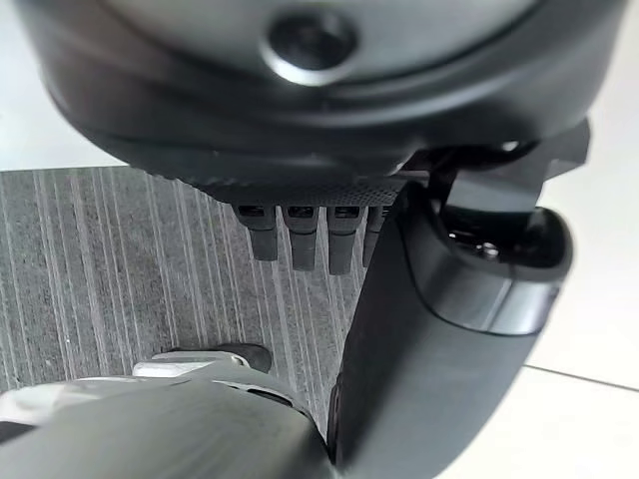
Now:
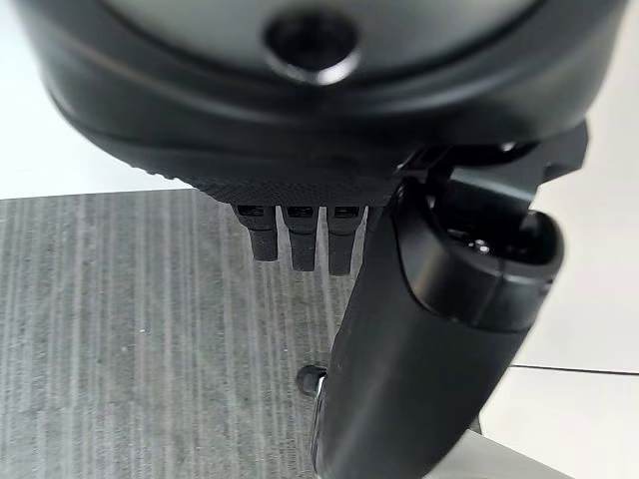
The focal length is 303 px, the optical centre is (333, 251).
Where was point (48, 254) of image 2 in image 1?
out of view
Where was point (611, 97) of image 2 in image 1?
hidden
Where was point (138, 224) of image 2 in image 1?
[40, 214]
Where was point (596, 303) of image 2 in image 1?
hidden
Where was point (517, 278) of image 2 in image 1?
moved
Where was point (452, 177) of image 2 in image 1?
on the gripper
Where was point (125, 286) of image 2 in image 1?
[36, 291]
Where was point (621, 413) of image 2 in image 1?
[525, 397]
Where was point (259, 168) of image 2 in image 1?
on the gripper
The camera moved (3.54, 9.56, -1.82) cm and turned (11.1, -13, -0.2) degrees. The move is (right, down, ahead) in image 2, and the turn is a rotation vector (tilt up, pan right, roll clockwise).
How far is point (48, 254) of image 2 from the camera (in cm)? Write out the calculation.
Match in image 1: out of view, so can't triangulate
Depth ≈ 56.4 cm
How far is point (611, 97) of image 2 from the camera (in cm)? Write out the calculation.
Match in image 1: hidden, so can't triangulate
Depth ≈ 30.1 cm
